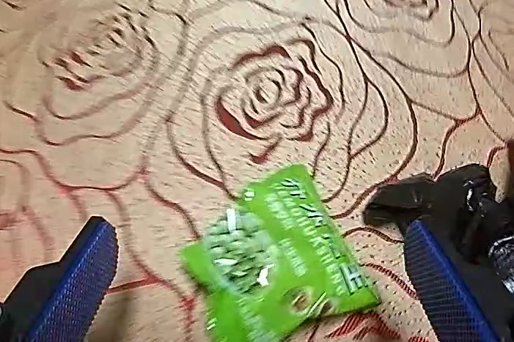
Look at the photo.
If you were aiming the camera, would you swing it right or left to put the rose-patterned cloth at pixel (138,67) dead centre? left
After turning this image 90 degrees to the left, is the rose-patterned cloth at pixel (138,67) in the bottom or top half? bottom
